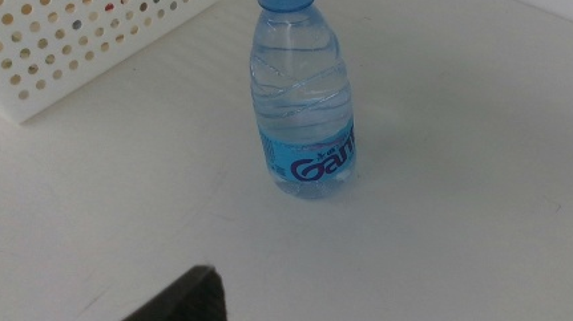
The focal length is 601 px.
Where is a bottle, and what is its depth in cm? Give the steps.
Location: (303, 86)
Edges: (249, 87), (346, 72)
Span in pixels = sqrt((346 - 249)^2 + (87 - 72)^2) = 98 px
True span ≈ 6.0 cm
Depth = focal length * true span / span in pixels = 601 * 6.0 / 98 = 36.8 cm
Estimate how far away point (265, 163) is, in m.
0.453
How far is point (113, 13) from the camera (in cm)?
50.9
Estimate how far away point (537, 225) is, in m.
0.406
